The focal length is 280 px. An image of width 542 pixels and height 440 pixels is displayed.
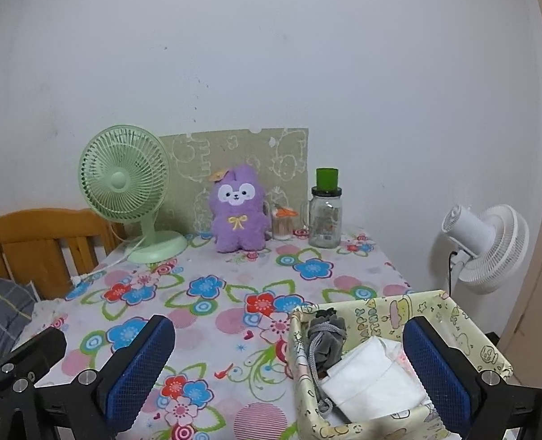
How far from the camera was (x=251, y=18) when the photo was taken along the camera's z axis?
0.604 meters

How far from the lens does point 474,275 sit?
622 millimetres

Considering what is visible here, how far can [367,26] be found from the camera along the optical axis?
608mm

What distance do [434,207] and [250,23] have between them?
0.780 m

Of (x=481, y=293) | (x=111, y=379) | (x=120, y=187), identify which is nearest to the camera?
(x=111, y=379)

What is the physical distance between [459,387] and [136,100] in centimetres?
84.4

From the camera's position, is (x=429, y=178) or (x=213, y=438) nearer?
(x=213, y=438)

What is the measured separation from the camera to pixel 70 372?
27.8 centimetres

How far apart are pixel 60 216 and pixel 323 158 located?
33.33 inches

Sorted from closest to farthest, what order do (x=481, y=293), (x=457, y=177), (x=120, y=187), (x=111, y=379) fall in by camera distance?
(x=111, y=379), (x=120, y=187), (x=481, y=293), (x=457, y=177)

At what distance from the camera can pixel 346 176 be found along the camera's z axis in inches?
29.52

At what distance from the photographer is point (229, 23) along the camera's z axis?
607 mm

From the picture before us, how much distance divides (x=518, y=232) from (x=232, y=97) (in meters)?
0.851

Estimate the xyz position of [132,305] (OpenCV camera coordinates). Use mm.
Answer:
(-258, 153, 448)

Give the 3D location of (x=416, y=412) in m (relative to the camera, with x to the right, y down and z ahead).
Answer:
(0.103, 0.137, 0.142)

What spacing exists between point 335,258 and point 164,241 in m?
0.427

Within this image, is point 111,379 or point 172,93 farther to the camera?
point 172,93

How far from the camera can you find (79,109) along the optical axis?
653mm

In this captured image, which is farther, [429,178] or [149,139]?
[429,178]

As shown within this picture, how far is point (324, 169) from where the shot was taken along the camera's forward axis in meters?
0.625

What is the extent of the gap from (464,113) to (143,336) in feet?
3.185

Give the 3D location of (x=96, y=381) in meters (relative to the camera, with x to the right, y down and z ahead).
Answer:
(-0.054, 0.047, 0.061)

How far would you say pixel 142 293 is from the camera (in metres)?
0.487
